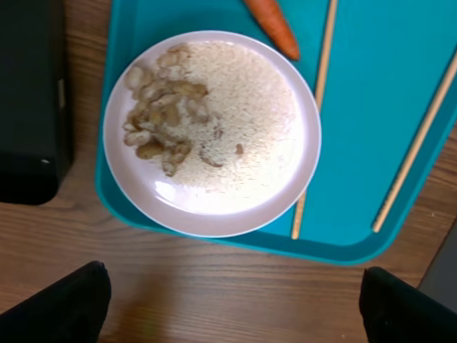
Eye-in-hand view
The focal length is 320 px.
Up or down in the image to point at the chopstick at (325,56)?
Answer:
up
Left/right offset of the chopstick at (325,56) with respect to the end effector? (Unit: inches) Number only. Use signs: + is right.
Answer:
2.9
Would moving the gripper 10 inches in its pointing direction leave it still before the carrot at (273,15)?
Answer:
no
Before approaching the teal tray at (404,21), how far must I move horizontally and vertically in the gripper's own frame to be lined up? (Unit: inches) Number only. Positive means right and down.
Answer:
5.5, -2.4
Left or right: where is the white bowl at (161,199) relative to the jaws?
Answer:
left
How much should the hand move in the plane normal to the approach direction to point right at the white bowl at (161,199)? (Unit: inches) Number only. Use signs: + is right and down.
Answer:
-2.8, 3.6
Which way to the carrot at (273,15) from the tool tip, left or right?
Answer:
right
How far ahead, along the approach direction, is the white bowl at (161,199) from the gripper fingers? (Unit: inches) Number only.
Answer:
7.5
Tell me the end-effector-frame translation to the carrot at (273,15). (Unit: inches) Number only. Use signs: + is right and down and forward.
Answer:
1.1, -2.6, 7.7
